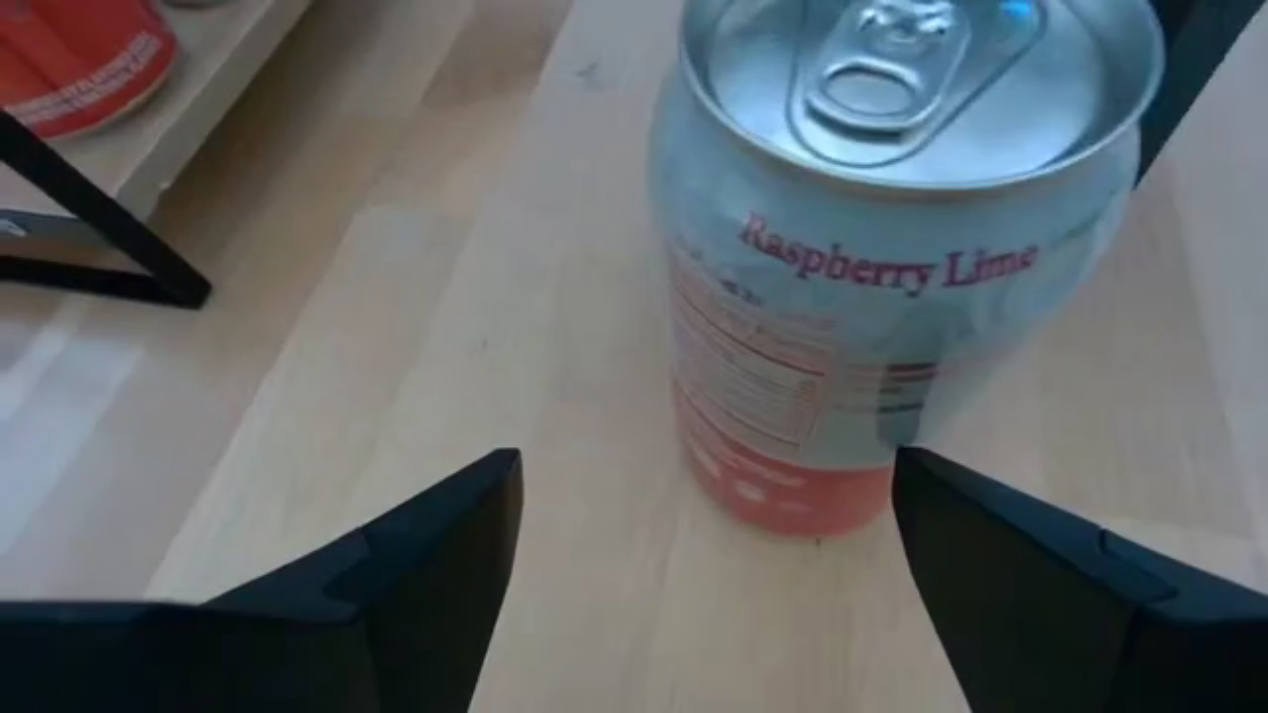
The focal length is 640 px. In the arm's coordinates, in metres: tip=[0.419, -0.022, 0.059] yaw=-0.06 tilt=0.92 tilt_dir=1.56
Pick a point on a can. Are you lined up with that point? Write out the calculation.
Can: pixel (870, 258)
Going straight down, the gripper lands at: (697, 574)
Offset right in the image ≈ 0.021 m
Offset up in the image ≈ 0.010 m
Image right, in the arm's axes = (cos(yaw), sin(yaw)) = (cos(-0.06), sin(-0.06)) = (0.998, -0.060)
Image up, in the arm's axes = (-sin(yaw), cos(yaw)) = (0.060, 0.998)
Move = offset right × image right + offset up × image up = 0.021 × (0.998, -0.060) + 0.010 × (0.060, 0.998) = (0.022, 0.009) m
New position = tip + move = (0.419, -0.022) + (0.022, 0.009) = (0.441, -0.013) m
Length of the move = √(0.022² + 0.009²) = 0.024 m
Lined up (within 0.02 m)? 0.024 ≥ 0.02, so no
